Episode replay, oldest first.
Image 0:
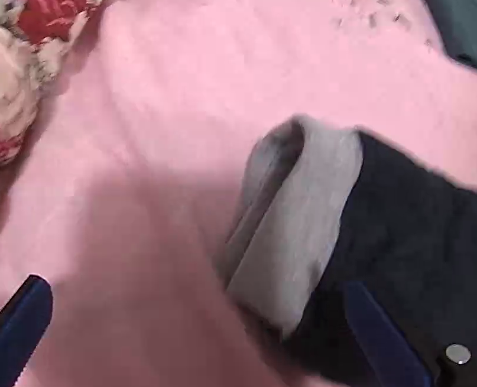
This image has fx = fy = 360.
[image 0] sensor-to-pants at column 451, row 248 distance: 21.0 centimetres
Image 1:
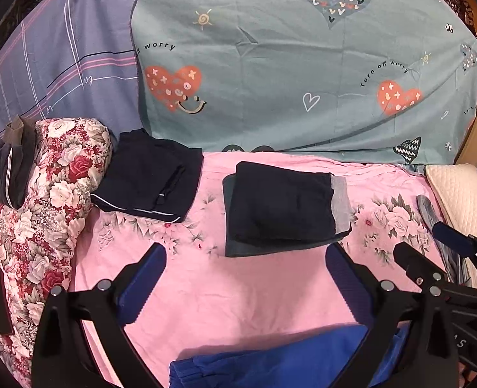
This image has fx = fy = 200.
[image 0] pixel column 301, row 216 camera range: 15.7 centimetres
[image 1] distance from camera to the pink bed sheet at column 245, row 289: 31.8 centimetres
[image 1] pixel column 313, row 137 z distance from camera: 46.7 centimetres
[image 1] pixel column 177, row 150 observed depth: 47.8 centimetres
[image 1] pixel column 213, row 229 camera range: 39.7 centimetres
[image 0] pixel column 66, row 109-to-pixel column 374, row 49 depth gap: 9.0 centimetres
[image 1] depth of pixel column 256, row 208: 36.6 centimetres
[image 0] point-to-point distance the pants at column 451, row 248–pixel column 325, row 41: 20.0 centimetres
